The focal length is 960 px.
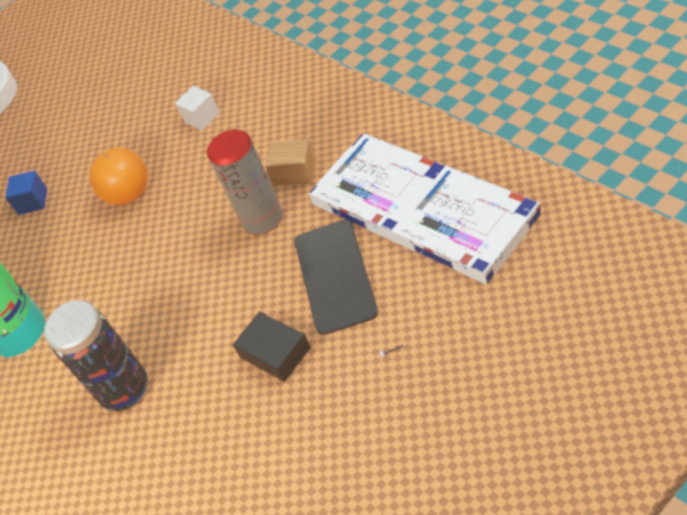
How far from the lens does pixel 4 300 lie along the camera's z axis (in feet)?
3.500

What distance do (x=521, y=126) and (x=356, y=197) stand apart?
0.943 m

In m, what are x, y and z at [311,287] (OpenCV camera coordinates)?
(-0.036, 0.033, 1.073)

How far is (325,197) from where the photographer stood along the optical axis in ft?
3.709

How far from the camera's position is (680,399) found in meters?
0.905

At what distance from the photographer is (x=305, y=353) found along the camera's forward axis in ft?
3.372

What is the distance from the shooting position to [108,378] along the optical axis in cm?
98.6

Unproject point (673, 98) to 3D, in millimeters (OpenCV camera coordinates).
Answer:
(642, -310, 1926)

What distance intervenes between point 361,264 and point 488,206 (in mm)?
154

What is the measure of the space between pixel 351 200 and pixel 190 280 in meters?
0.212

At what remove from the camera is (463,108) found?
6.710 feet

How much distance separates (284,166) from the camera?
1160mm

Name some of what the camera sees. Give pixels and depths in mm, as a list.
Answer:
- block (26, 192): 1239 mm
- cube (198, 108): 1265 mm

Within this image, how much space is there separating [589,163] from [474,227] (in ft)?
2.949

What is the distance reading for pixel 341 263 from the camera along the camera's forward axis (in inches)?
42.66
